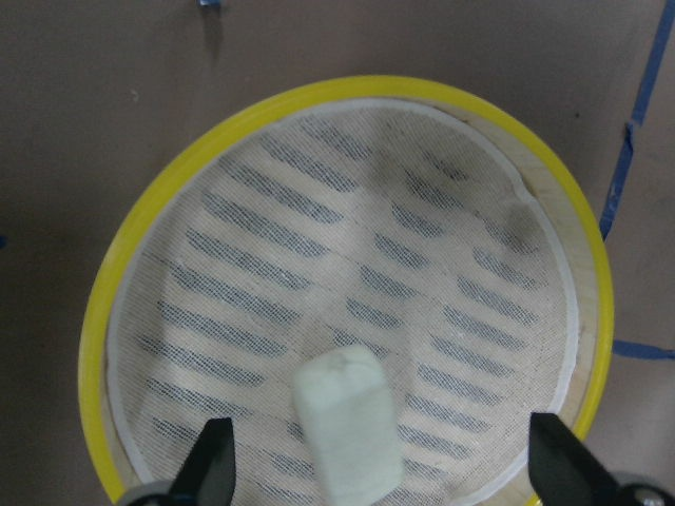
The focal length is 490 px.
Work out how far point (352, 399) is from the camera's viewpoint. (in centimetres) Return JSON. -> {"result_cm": 22.7}
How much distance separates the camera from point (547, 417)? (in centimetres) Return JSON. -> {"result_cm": 14.1}
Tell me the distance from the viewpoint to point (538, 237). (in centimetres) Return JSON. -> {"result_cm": 23.4}
